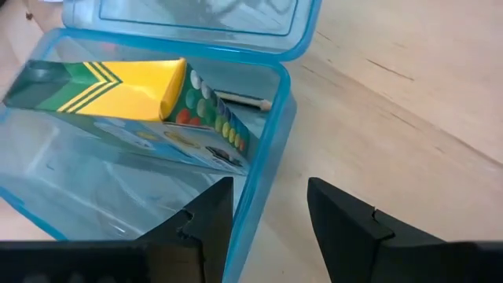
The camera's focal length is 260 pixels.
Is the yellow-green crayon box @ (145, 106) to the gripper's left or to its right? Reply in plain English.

To reach the yellow-green crayon box @ (145, 106), the hand has to go left.

